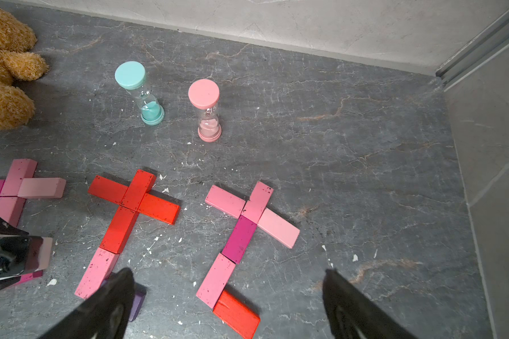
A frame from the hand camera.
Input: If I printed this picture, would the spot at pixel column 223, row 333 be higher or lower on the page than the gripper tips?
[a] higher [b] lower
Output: b
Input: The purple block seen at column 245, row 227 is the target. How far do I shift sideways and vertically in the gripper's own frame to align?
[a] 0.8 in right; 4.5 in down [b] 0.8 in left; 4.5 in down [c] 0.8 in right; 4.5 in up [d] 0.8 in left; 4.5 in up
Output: a
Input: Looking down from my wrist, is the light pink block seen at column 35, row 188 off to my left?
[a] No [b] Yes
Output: b
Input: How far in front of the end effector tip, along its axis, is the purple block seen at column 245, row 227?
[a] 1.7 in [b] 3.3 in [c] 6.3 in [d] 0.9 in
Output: c
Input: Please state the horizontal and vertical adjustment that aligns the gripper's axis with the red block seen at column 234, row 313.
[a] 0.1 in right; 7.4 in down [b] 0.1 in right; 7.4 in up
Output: a
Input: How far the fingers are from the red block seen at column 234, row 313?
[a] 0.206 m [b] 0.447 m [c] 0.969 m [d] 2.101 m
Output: a
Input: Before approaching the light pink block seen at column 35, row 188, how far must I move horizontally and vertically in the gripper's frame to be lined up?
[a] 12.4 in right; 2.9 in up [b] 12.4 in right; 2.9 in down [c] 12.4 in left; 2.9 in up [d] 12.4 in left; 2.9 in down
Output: d
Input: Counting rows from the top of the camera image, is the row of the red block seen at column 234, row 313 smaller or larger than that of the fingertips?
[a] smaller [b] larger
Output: b
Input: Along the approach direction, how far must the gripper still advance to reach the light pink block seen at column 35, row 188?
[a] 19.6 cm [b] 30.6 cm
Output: a
